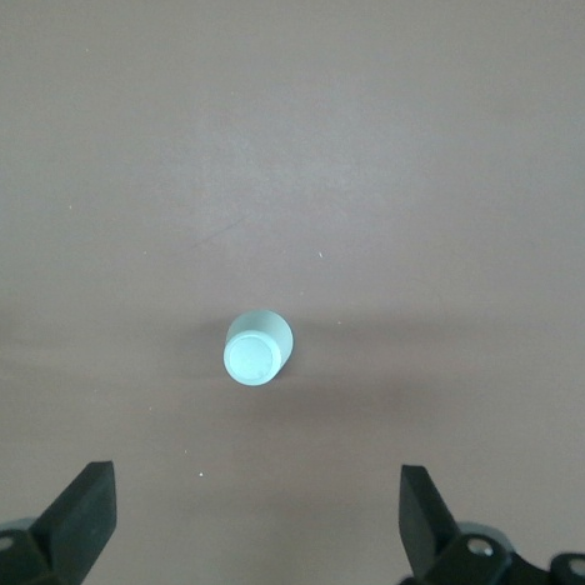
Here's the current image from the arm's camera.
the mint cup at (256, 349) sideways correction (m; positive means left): 0.02
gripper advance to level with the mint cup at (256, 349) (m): 0.30
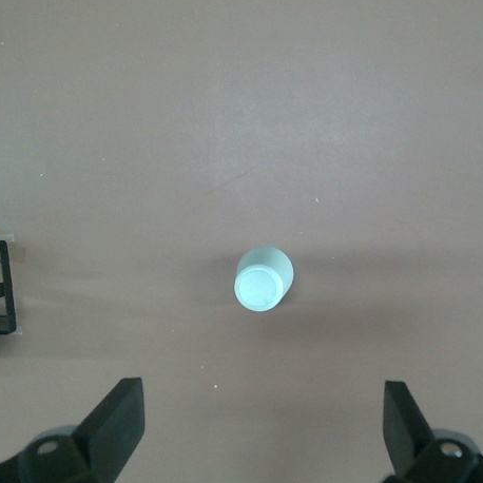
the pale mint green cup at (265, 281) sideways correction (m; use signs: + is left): 0.02
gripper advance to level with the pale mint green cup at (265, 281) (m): 0.30
